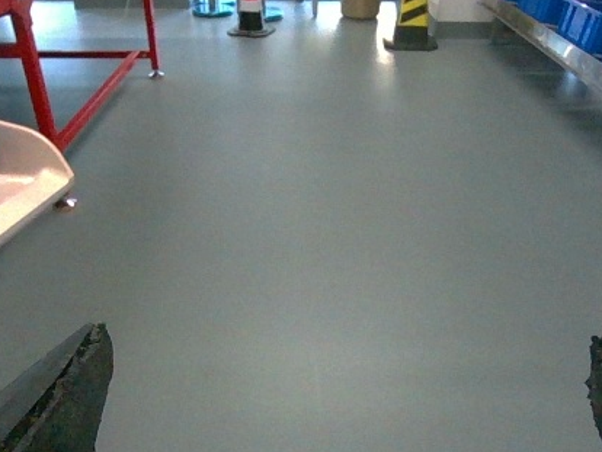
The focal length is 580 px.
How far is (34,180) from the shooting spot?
0.342 m

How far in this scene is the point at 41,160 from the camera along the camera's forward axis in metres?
0.349

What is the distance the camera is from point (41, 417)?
75 mm

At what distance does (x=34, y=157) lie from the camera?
0.348m

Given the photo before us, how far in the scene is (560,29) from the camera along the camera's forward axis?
2.767 m

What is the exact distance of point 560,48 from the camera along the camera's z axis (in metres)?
2.706

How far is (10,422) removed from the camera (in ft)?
0.237

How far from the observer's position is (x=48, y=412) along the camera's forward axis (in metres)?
0.076
